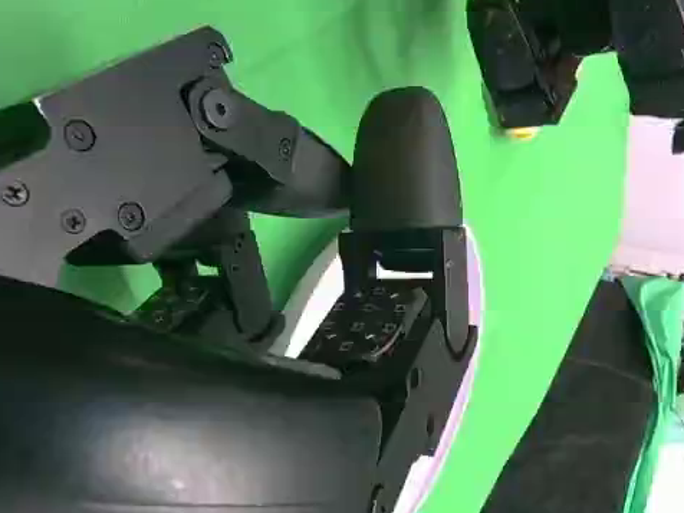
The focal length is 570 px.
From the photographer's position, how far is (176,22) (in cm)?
16.4

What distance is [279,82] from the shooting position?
19.9 cm

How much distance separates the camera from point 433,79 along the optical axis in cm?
27.1

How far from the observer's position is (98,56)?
14.9cm

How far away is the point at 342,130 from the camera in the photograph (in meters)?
0.226

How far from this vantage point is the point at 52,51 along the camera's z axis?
0.141m

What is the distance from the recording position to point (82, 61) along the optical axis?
14.6 cm

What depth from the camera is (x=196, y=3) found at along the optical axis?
0.169 metres
